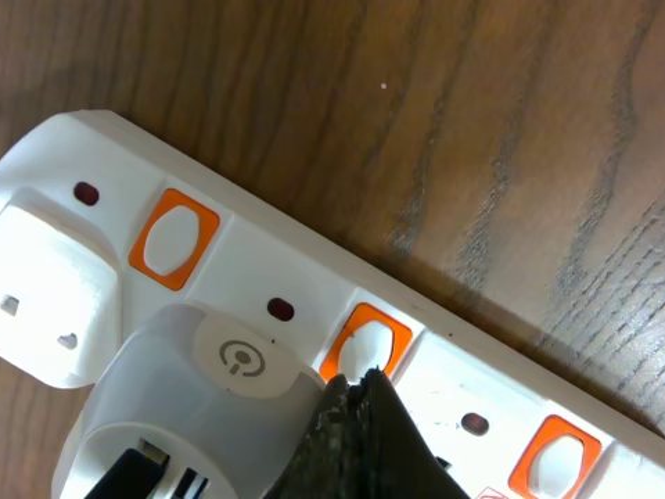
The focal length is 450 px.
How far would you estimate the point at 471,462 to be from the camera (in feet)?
0.359

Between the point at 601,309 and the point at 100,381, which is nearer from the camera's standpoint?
the point at 100,381

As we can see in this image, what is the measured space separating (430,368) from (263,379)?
4.2 cm

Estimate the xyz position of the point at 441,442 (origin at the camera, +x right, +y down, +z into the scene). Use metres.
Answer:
(0.027, 0.047, 0.109)

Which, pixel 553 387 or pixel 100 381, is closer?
pixel 100 381

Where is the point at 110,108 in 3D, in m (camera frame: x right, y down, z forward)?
(-0.062, -0.039, 0.126)

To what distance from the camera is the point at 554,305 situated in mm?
119

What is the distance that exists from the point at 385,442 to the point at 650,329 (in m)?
0.090

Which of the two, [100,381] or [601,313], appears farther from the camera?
[601,313]

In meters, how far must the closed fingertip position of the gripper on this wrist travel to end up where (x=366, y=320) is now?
0.023

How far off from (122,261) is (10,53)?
0.238 ft

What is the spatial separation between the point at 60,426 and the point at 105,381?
112 mm

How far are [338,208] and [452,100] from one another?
0.040 meters

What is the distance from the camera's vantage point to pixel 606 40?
0.097 meters

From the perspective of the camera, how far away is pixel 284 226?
4.56 inches

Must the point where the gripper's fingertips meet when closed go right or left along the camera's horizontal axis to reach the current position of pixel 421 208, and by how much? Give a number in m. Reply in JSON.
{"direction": "right", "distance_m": 0.022}

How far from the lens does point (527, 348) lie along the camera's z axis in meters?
0.124

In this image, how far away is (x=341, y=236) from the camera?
12.5 cm

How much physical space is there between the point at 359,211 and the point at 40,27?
100 mm

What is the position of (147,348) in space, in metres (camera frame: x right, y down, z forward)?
(-0.035, 0.019, 0.085)

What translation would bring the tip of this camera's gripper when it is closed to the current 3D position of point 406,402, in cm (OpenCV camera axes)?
(1.6, 0.2, 1.3)

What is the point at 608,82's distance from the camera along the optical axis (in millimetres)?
99

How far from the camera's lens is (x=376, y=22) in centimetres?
10.5

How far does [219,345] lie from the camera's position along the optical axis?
0.088 m

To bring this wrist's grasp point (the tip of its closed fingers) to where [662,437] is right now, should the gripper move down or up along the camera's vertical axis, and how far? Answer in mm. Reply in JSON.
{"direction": "down", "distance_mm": 19}
